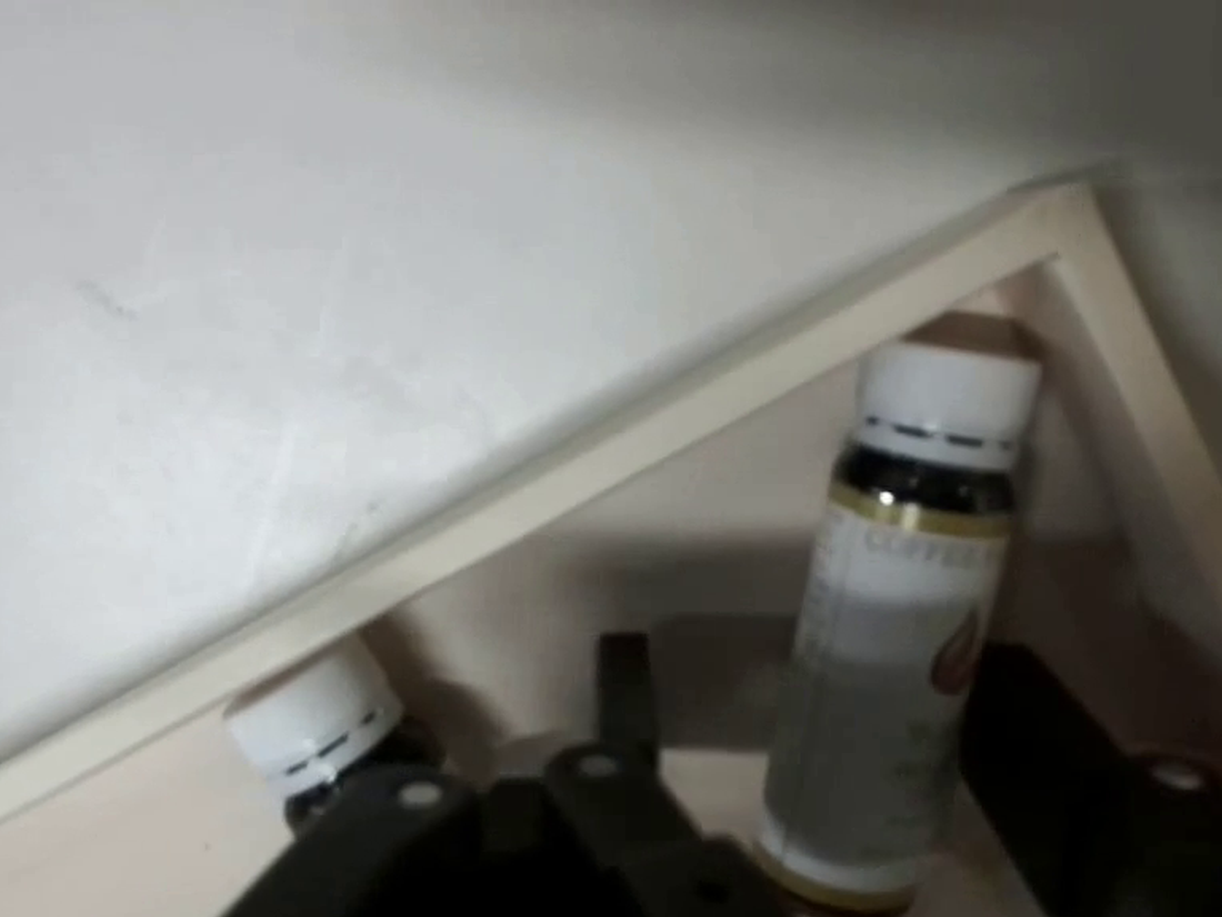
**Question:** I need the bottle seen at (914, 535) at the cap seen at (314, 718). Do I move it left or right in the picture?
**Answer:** left

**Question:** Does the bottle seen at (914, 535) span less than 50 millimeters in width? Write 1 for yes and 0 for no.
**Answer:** 1

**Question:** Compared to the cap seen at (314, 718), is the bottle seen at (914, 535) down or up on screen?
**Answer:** up

